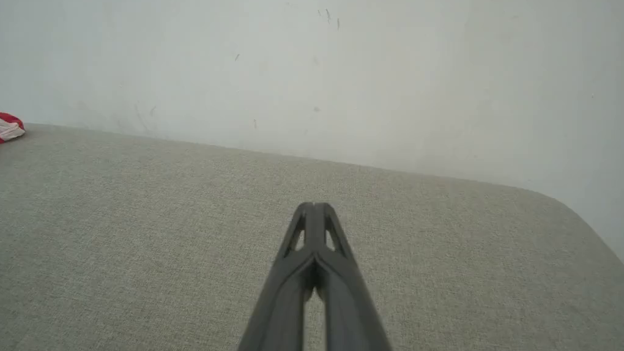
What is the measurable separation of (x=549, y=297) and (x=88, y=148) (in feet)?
2.101

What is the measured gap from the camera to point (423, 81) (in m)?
0.530

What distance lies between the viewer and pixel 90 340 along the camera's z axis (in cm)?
21.7

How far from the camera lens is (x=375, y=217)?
0.357m

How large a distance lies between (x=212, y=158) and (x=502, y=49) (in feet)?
1.615

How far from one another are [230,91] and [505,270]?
546 millimetres

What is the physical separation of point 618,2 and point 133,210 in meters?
0.712

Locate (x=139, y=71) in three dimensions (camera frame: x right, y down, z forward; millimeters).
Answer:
(-351, -211, 629)

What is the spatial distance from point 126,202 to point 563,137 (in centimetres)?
69.4

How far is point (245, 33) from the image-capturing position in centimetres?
55.1

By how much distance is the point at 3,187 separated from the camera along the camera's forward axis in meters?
0.367

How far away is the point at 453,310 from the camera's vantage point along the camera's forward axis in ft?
0.835

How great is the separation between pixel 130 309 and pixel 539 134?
2.150 ft

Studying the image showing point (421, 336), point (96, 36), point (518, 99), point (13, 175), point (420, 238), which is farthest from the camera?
point (96, 36)

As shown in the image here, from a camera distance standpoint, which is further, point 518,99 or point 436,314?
point 518,99

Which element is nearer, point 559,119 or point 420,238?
point 420,238

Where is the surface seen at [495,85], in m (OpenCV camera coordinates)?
(0.310, -0.153, 0.508)

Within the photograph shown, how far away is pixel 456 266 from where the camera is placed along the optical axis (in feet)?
0.981

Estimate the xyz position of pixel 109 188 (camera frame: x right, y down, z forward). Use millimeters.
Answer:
(-253, 16, 376)

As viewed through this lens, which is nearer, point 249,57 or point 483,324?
point 483,324

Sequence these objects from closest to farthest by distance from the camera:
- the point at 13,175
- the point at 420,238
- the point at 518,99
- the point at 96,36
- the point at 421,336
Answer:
1. the point at 421,336
2. the point at 420,238
3. the point at 13,175
4. the point at 518,99
5. the point at 96,36

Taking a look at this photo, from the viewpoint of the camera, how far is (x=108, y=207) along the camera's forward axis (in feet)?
1.117

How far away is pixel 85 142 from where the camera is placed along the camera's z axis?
0.505 meters
